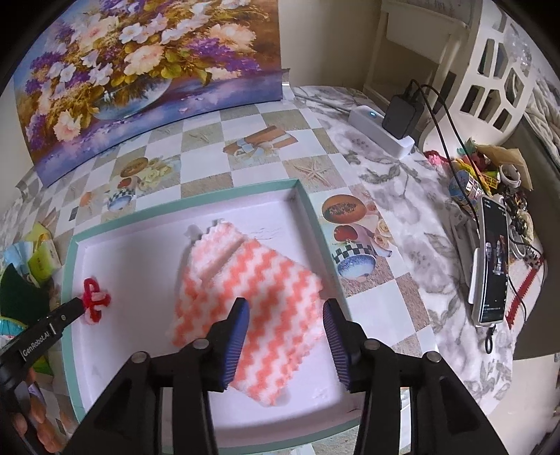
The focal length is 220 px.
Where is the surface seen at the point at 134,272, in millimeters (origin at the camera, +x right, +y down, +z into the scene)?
(-157, 27, 185)

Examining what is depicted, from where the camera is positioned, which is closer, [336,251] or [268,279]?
[268,279]

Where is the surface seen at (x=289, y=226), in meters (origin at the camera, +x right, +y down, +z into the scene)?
(0.006, -0.020, 0.217)

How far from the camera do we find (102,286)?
17.5 centimetres

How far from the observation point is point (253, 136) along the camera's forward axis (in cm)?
28.1

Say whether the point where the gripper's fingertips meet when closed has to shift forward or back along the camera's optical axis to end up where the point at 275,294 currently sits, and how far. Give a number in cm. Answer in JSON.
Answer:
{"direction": "forward", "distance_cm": 4.0}

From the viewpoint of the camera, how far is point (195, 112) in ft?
1.01

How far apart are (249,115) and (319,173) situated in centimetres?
17.0

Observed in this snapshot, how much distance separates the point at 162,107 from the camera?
27.8cm

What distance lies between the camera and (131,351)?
0.15 metres

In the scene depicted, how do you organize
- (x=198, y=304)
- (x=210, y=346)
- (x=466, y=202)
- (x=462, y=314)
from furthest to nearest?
(x=466, y=202), (x=462, y=314), (x=198, y=304), (x=210, y=346)

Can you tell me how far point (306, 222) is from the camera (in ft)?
0.72

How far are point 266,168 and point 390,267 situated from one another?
186mm

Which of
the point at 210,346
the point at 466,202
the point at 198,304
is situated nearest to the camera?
the point at 210,346

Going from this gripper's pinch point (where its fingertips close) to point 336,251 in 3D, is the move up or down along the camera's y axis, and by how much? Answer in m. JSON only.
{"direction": "up", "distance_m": 0.032}

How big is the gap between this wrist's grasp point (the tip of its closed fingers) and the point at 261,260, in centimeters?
6.2

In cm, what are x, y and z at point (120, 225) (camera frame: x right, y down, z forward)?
(-18.5, -2.4, 19.1)

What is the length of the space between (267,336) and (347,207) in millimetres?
162

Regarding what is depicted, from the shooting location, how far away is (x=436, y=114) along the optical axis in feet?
0.79

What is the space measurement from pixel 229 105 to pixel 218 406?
17.03 inches

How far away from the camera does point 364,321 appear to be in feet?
0.59

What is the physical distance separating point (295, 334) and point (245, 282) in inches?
2.28

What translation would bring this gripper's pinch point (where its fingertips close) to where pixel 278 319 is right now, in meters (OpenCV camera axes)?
(-0.005, 0.020, 0.033)

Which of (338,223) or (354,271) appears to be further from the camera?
(338,223)

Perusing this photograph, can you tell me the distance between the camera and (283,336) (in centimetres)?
15.7

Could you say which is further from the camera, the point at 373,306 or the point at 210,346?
the point at 373,306

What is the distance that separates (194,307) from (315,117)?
12.96 inches
